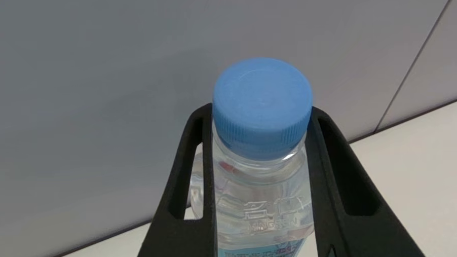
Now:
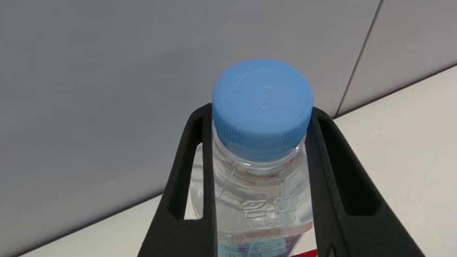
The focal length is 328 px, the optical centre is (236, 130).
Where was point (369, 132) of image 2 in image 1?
[409, 148]
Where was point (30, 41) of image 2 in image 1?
[131, 56]
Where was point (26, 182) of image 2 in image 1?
[97, 183]
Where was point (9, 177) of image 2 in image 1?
[84, 177]
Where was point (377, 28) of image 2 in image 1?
[428, 49]
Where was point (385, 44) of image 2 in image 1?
[432, 65]
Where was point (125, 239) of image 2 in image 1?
hidden
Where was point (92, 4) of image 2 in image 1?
[189, 25]
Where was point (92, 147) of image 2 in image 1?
[159, 153]
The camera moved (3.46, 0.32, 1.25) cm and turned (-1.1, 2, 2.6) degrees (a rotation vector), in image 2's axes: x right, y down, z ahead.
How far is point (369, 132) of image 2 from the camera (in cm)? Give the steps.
Same point in image 1: (409, 148)
Lens distortion: small
Without the rotation = (409, 148) rotated by (1.1, -2, -2.6) degrees = (395, 134)
Disparity in x = 395 - 369 = 26 px
Pixels from centre = 395 - 236 = 159 px
Depth = (focal length * move right - pixels from centre * move ahead) / disparity = (328 * 3.46 - 159 * 1.25) / 26 = (1134.88 - 198.75) / 26 = 936.13 / 26 = 36.0 cm
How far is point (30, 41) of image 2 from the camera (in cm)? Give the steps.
Same point in image 1: (131, 56)
Lens distortion: small
Without the rotation = (131, 56) rotated by (1.1, -2, -2.6) degrees = (114, 54)
Disparity in x = 114 - 30 = 84 px
Pixels from centre = 114 - 236 = -122 px
Depth = (focal length * move right - pixels from centre * move ahead) / disparity = (328 * 3.46 - (-122) * 1.25) / 84 = (1134.88 - (-152.5)) / 84 = 1287.38 / 84 = 15.3 cm
